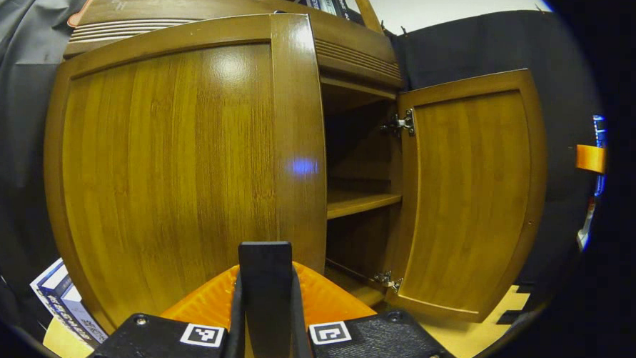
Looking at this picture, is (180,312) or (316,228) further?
(316,228)

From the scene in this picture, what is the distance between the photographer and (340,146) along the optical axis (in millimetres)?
559

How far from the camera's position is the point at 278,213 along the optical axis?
0.492ft

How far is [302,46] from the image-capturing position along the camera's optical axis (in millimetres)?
153

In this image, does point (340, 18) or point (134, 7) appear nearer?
point (134, 7)

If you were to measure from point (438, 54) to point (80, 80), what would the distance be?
1.37 metres

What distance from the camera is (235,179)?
14.3cm

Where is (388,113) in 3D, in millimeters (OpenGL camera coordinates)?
(146, 142, -425)

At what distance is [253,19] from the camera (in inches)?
5.60

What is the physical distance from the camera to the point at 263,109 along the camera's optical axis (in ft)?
0.48

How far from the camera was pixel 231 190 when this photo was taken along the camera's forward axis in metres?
0.14

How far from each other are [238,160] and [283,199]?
4.3cm

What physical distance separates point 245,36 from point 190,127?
0.307 feet

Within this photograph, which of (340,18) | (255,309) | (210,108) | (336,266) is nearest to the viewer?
(255,309)

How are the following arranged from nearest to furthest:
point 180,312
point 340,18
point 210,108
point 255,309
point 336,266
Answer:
1. point 180,312
2. point 255,309
3. point 210,108
4. point 340,18
5. point 336,266

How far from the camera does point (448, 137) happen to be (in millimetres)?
342

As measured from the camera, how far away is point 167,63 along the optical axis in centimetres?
12.1

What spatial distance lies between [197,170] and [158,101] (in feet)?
0.21

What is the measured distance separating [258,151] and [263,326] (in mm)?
128

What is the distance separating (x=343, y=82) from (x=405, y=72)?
1.01m

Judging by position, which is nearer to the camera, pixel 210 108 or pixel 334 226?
pixel 210 108

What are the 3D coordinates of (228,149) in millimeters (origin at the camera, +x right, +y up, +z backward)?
(-59, 22, -141)

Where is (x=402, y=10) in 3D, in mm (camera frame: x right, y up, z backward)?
(635, 1154, -1000)
